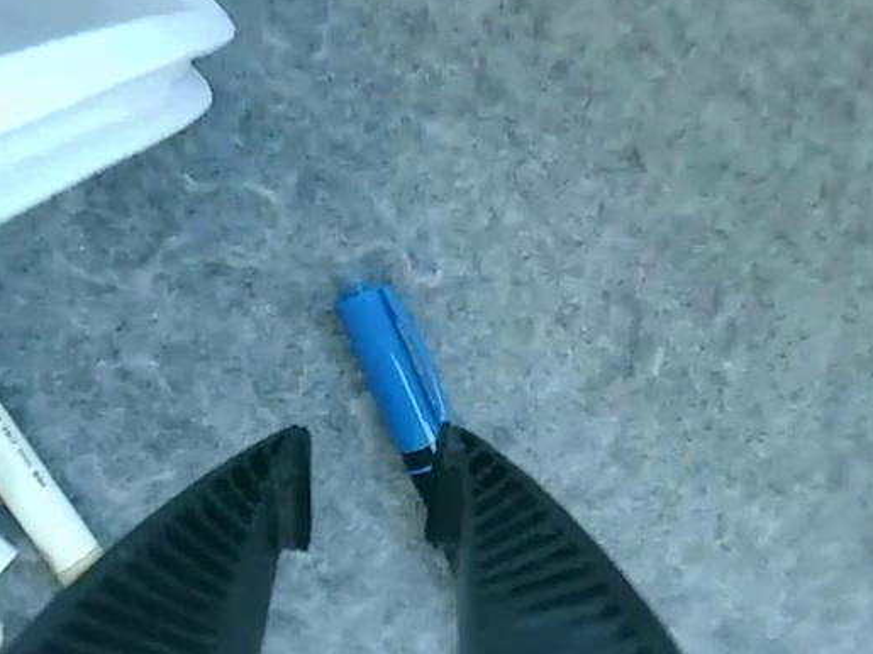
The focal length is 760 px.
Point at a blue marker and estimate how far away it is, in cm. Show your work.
Location: (389, 344)
Opposite edges: (376, 400), (436, 372)
Size in pixels = sqrt((436 - 376)^2 + (400 - 372)^2) = 66 px
True size ≈ 1.6 cm
Distance = focal length * true size / size in pixels = 760 * 1.6 / 66 = 18.4 cm
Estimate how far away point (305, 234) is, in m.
0.185
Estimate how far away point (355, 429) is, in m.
0.187
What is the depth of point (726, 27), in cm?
20.0
